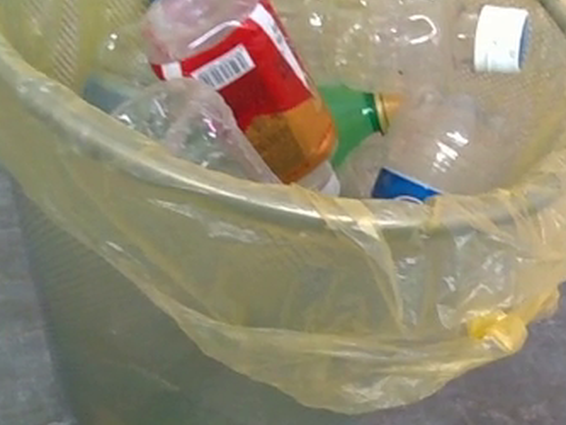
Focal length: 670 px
[request] Please tell me the depth of the white cap at pixel (502, 33) as seen from the camera.
A. 31.3 centimeters
B. 142.7 centimeters
C. 66.8 centimeters
D. 14.7 centimeters
[reply] A
[request] What's the spatial distance between the green bottle at pixel (362, 113) and the white cap at pixel (502, 33)?
A. 6.5 centimeters
B. 10.4 centimeters
[reply] B
[request] how wide the white cap at pixel (502, 33) is?
A. 3.5 centimeters
B. 5.0 centimeters
C. 2.5 centimeters
[reply] C
